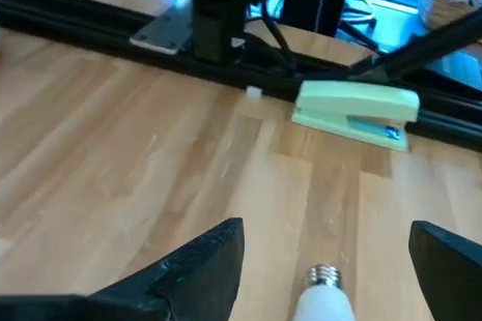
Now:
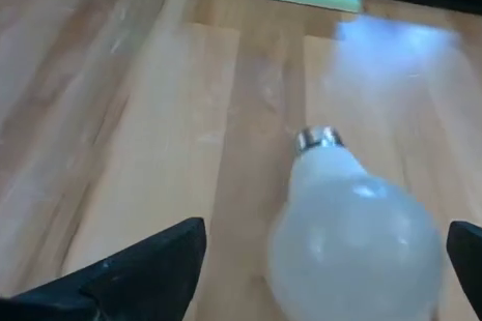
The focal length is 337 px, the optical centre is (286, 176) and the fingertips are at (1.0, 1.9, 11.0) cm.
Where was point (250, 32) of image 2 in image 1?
[319, 165]
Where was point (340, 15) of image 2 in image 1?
[390, 153]
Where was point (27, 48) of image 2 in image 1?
[165, 169]
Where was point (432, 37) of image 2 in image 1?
[464, 179]
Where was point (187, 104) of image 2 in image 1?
[272, 226]
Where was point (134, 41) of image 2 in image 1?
[236, 168]
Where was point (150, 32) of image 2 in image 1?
[248, 160]
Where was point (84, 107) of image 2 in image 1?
[203, 222]
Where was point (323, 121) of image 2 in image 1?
[369, 252]
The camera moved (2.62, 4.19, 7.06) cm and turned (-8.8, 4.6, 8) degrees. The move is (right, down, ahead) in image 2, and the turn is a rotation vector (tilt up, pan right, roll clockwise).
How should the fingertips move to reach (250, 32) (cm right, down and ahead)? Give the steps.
Same point in image 1: (319, 165)
Lens distortion: small
Without the rotation = (319, 165) rotated by (8.8, -4.6, -8) degrees = (287, 110)
Disparity in y = 110 − 32 = 78 px
Pixels from centre = 110 − 176 = -66 px
Depth = (focal length × move down − pixels from centre × move ahead) ÷ disparity = (337 × 4.19 − (-66) × 7.06) ÷ 78 = (1412.03 − (-465.96)) ÷ 78 = 1877.99 ÷ 78 = 24.1 cm
Right of the camera = (x − centre x) × depth ÷ focal length = (250 − 286) × 24.1 ÷ 337 = -2.6 cm
Down from the camera = (y − centre y) × depth ÷ focal length = (32 − 176) × 24.1 ÷ 337 = -10.3 cm
From the fingertips = (right, down, depth) − fingertips = (-2.6, -10.3, 24.1) − (1.0, 1.9, 11.0) = (-3.6, -12.2, 13.1) cm
Between the fingers? no
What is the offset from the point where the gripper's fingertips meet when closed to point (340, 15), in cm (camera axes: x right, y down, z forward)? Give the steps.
Same point in image 1: (390, 153)
Lens distortion: small
Without the rotation = (390, 153) rotated by (8.8, -4.6, -8) degrees = (355, 89)
Disparity in y = 89 − 15 = 74 px
Pixels from centre = 89 − 176 = -87 px
Depth = (focal length × move down − pixels from centre × move ahead) ÷ disparity = (337 × 4.19 − (-87) × 7.06) ÷ 74 = (1412.03 − (-614.22)) ÷ 74 = 2026.25 ÷ 74 = 27.4 cm
Right of the camera ≈ 4.4 cm
Down from the camera ≈ -13.2 cm
From the fingertips = (right, down, depth) − fingertips = (4.4, -13.2, 27.4) − (1.0, 1.9, 11.0) = (3.4, -15.1, 16.4) cm
Between the fingers? no
